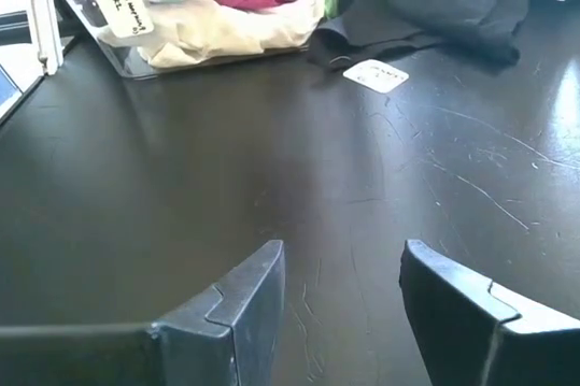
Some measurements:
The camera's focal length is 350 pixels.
**Gust hitting the black towel @ column 434, row 26 on its outward-facing side: would it move left or right in the photo?
a: right
b: left**
b

**With x growing to the right, is centre_x minus the black towel @ column 434, row 26's x greater than zero?
a: yes
b: no**
b

**If the gripper must move toward the small white paper tag @ column 376, row 74, should it shift left or right in this view?
a: right
b: left**
a

